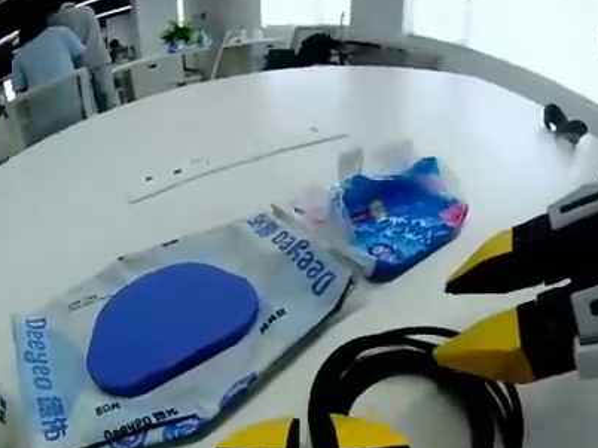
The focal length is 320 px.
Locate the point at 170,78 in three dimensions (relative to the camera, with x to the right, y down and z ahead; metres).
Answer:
(-1.170, -1.413, 2.560)

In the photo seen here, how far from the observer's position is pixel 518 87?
175.3 centimetres

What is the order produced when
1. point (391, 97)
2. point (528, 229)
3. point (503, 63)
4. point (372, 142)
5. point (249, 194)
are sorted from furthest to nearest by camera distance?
point (503, 63) → point (391, 97) → point (372, 142) → point (249, 194) → point (528, 229)

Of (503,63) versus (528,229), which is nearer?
(528,229)

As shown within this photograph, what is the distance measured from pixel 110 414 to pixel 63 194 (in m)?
0.335

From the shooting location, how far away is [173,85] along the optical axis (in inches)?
102.98

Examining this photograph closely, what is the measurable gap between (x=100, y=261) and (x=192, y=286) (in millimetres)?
109

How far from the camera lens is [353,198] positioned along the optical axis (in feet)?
0.721

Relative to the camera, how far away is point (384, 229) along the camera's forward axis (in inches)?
9.17

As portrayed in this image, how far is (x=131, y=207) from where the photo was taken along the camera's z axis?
0.939ft

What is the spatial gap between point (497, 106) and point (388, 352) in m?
0.979

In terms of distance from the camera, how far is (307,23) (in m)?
3.184

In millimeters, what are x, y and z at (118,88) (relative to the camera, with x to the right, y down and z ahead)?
(-1398, -1147, 2050)

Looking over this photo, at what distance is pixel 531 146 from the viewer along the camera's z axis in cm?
51.7

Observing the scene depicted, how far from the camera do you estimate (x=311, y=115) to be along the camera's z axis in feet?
1.639

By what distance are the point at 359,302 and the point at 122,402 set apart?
152 millimetres

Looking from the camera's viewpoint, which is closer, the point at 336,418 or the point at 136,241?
the point at 336,418

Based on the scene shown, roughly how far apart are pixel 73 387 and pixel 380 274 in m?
0.206

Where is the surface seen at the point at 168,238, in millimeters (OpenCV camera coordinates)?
(-106, 9, 244)

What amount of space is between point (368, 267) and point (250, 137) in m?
0.283

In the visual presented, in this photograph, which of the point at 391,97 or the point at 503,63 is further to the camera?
the point at 503,63

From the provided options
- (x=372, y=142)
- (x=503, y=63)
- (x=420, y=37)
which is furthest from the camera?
(x=420, y=37)

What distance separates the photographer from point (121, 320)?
0.526 feet
